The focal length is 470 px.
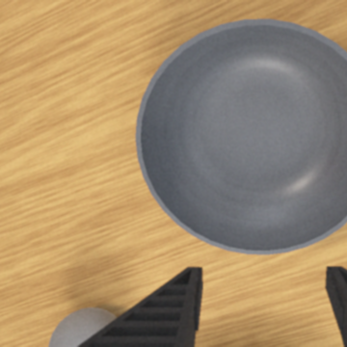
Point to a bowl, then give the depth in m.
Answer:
(260,137), 0.293 m

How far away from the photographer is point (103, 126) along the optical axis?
0.316 meters

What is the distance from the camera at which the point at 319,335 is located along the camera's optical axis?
0.349 meters

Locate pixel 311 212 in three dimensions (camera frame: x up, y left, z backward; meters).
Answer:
(-0.024, -0.086, -0.287)

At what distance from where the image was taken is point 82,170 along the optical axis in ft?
1.090

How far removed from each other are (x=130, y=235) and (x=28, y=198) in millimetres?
77

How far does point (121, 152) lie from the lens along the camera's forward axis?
1.053ft

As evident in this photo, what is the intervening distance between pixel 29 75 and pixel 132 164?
0.086m

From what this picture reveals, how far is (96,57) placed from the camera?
0.299 meters

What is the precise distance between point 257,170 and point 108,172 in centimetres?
10.2

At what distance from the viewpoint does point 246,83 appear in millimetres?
282

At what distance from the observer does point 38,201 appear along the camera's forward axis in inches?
13.74

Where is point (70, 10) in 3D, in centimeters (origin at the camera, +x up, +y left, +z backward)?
(9.7, 6.1, -29.1)

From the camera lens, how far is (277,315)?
0.349 meters
